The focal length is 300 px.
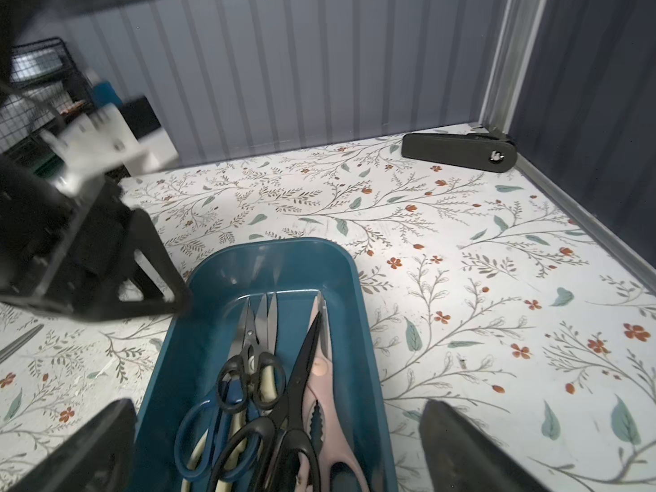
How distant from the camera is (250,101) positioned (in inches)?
22.41

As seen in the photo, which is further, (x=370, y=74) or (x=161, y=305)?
(x=370, y=74)

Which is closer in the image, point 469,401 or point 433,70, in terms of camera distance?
point 469,401

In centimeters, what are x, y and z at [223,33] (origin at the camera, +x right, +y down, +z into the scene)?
(-18.2, -34.3, 49.8)

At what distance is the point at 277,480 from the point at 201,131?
58.9 centimetres

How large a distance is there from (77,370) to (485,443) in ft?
1.270

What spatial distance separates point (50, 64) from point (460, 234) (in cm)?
70.7

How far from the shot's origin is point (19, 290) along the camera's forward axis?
0.388 ft

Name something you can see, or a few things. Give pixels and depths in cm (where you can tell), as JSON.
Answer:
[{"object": "pink kitchen shears", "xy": [329, 441]}, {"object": "storage box", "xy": [365, 334], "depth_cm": 23.1}]

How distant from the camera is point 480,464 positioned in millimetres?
76

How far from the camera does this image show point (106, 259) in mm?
138

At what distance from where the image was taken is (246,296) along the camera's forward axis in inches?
13.32

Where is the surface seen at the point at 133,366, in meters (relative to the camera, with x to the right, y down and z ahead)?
(-0.207, 0.120, 0.293)

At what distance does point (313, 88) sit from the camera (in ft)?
1.865

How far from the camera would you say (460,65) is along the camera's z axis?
573mm

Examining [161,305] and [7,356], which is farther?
[7,356]

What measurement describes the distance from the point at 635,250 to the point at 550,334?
0.735 feet

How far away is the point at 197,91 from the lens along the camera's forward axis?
54.9cm
